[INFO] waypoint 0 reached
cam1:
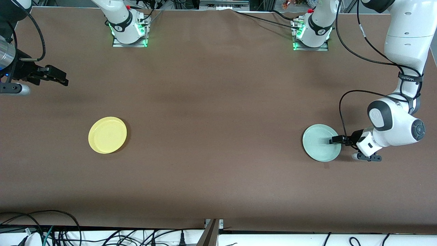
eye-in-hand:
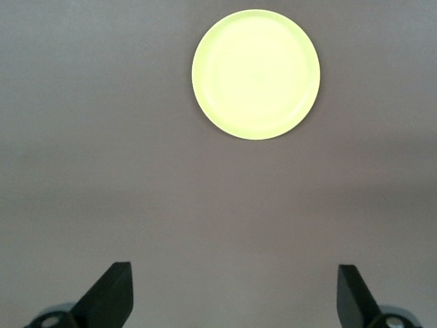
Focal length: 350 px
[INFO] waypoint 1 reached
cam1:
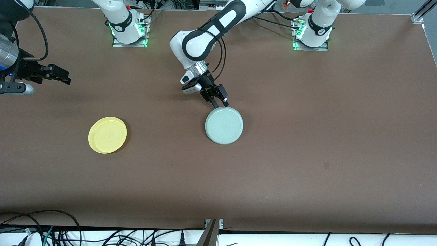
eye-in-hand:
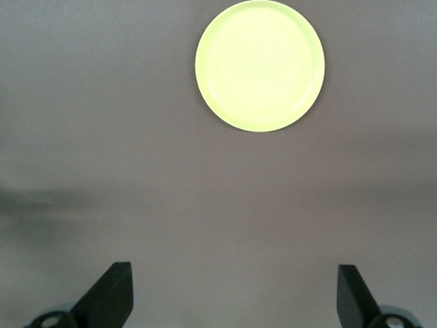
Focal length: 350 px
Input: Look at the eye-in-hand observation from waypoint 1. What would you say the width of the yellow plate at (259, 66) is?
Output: 18.7cm
